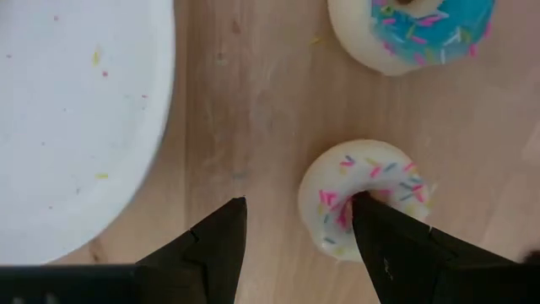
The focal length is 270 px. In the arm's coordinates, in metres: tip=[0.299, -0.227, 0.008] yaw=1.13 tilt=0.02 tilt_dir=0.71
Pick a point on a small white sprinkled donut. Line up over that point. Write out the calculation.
Small white sprinkled donut: pixel (371, 181)
Going straight down, the gripper lands at: (297, 202)
Offset right in the picture ≈ 0.026 m
Offset up in the picture ≈ 0.013 m
Picture right, in the arm's axes = (cos(yaw), sin(yaw)) = (cos(1.13), sin(1.13)) = (0.427, 0.904)
Picture up, in the arm's axes = (-sin(yaw), cos(yaw)) = (-0.904, 0.427)
Move = offset right × picture right + offset up × picture up = 0.026 × (0.427, 0.904) + 0.013 × (-0.904, 0.427) = (-0.001, 0.029) m
Target = tip + move = (0.299, -0.227) + (-0.001, 0.029) = (0.298, -0.198) m
Length of the move = √((-0.001)² + 0.029²) = 0.029 m
Lined up to begin with (within 0.02 m)? 0.029 ≥ 0.02, so no
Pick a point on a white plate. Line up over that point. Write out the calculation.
White plate: pixel (67, 127)
Going straight down, the gripper lands at: (297, 202)
Offset right in the picture ≈ -0.091 m
Offset up in the picture ≈ 0.030 m
Picture right, in the arm's axes = (cos(yaw), sin(yaw)) = (cos(1.13), sin(1.13)) = (0.427, 0.904)
Picture up, in the arm's axes = (-sin(yaw), cos(yaw)) = (-0.904, 0.427)
Move = offset right × picture right + offset up × picture up = -0.091 × (0.427, 0.904) + 0.030 × (-0.904, 0.427) = (-0.066, -0.069) m
Target = tip + move = (0.299, -0.227) + (-0.066, -0.069) = (0.233, -0.296) m
Length of the move = √((-0.066)² + (-0.069)²) = 0.095 m
Lined up to begin with (within 0.02 m)? 0.095 ≥ 0.02, so no
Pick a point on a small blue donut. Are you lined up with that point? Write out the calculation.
Small blue donut: pixel (413, 29)
Going straight down, the gripper lands at: (297, 202)
Offset right in the picture ≈ 0.032 m
Offset up in the picture ≈ 0.063 m
Picture right, in the arm's axes = (cos(yaw), sin(yaw)) = (cos(1.13), sin(1.13)) = (0.427, 0.904)
Picture up, in the arm's axes = (-sin(yaw), cos(yaw)) = (-0.904, 0.427)
Move = offset right × picture right + offset up × picture up = 0.032 × (0.427, 0.904) + 0.063 × (-0.904, 0.427) = (-0.043, 0.056) m
Target = tip + move = (0.299, -0.227) + (-0.043, 0.056) = (0.256, -0.171) m
Length of the move = √((-0.043)² + 0.056²) = 0.071 m
Lined up (within 0.02 m)? 0.071 ≥ 0.02, so no
